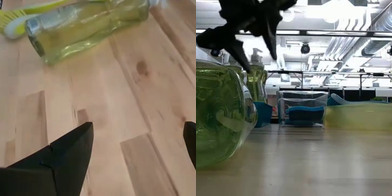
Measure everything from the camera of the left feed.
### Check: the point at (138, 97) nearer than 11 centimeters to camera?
No.

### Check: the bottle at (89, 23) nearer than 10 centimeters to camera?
No.

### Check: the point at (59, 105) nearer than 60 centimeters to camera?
Yes.

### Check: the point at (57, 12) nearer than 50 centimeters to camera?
Yes.

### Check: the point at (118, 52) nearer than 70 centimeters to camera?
Yes.

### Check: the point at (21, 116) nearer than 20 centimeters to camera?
No.

